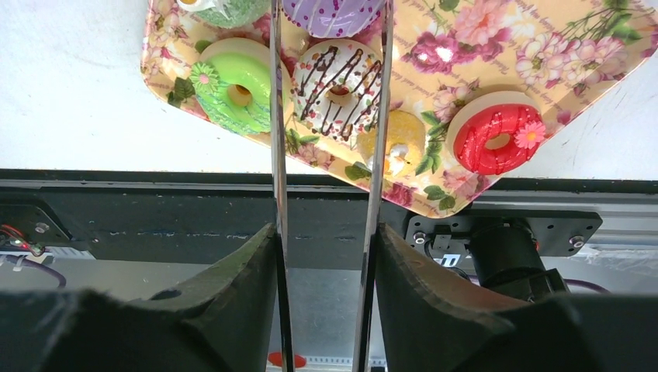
Query: If this photo were cut into a left photo and a right photo, which one, left or right, would the red donut mostly be missing from?
Result: Left
Query: Suppose a toy car drives from the flowered tray at (552,49) straight to the photo's right side. Does it have to cross the middle of the photo?
Result: No
Query: Would the red donut be on the left or right hand side of a person looking over the camera's shoulder?
Result: Right
Query: From which side should air be blown at the flowered tray at (552,49) to move it toward the photo's middle, left or right?
Result: Right
